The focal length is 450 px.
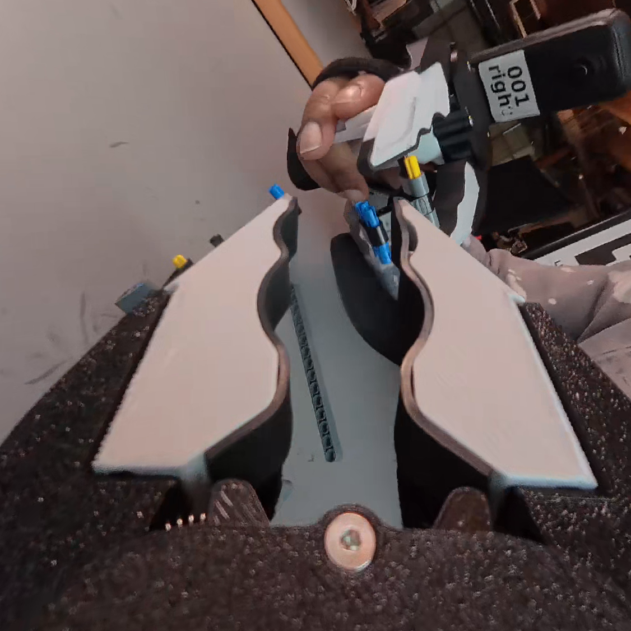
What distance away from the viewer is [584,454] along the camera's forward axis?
66 mm

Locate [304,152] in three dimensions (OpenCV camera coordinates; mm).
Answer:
(-4, -78, 201)

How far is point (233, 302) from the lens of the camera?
95mm

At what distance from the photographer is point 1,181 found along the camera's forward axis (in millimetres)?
171

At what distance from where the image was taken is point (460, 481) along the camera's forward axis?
7.0 centimetres

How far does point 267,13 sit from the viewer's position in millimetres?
586

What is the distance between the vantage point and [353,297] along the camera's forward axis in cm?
39.4

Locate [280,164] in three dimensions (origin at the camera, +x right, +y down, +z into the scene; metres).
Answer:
(-0.031, -0.146, 0.411)

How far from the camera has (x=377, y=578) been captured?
5.3cm

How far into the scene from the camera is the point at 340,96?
0.190 metres

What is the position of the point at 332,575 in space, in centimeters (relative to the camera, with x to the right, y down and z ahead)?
(0.2, 2.8, 5.6)

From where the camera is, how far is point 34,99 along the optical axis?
19.8 centimetres
